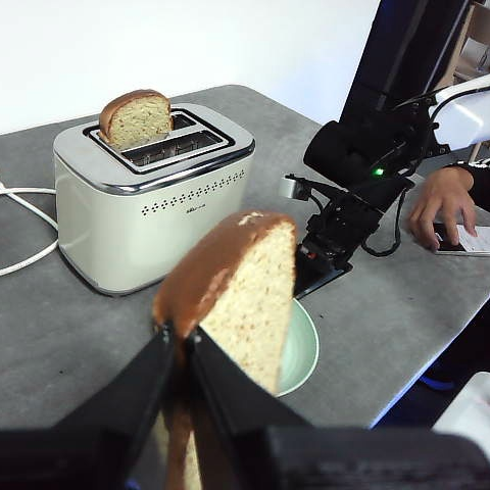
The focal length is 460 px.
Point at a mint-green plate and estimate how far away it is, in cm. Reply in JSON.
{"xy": [305, 348], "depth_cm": 55.7}
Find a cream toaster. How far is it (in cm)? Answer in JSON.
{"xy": [154, 195], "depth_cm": 51.1}
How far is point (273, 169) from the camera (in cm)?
91.8
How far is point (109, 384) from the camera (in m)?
0.10
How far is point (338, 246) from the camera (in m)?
0.54
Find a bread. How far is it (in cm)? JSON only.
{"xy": [250, 296], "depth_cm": 15.2}
